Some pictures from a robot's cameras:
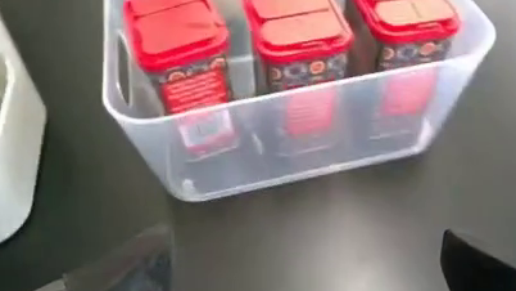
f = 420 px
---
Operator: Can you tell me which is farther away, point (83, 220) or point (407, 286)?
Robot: point (83, 220)
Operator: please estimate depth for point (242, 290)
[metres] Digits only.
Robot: 0.210
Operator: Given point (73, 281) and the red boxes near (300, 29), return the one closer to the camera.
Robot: point (73, 281)
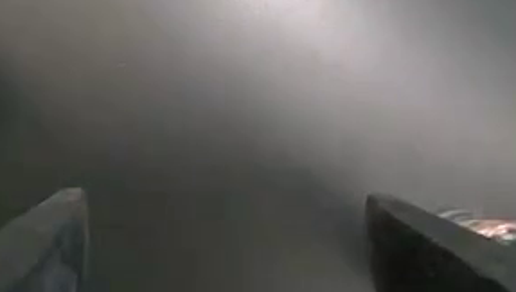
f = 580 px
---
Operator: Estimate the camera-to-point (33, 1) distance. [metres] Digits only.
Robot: 0.244
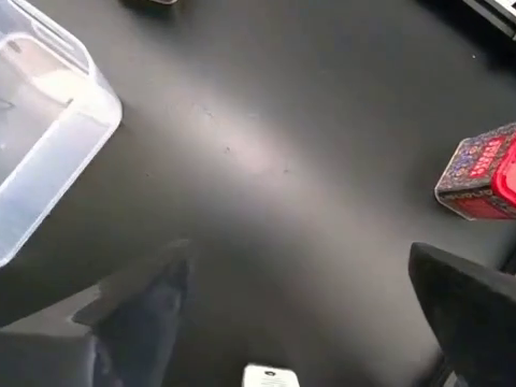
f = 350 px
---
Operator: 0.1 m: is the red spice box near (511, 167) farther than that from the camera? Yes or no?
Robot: Yes.
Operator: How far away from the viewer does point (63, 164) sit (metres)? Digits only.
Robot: 0.255
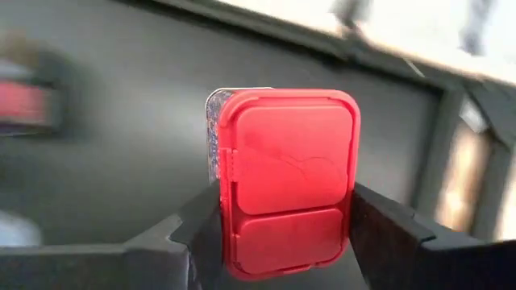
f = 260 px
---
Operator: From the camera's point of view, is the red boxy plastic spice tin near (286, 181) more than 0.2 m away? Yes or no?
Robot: No.
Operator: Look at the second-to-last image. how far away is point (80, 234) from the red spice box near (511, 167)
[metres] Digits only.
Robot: 0.329
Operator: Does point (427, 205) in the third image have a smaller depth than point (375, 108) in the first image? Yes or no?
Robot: No.
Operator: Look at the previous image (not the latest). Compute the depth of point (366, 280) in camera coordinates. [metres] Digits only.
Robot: 0.295
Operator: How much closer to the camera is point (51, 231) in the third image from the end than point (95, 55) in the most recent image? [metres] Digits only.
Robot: 0.193
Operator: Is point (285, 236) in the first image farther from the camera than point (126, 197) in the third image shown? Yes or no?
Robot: No.
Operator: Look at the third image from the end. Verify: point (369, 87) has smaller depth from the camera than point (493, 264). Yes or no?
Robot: No.
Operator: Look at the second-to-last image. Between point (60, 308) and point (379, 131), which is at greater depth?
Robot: point (379, 131)
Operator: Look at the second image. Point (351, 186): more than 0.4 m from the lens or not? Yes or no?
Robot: No.
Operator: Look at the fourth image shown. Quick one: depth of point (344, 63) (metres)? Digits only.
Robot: 0.272
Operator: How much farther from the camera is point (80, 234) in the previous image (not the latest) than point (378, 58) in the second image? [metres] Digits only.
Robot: 0.039
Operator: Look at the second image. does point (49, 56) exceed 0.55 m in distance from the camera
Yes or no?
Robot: No.
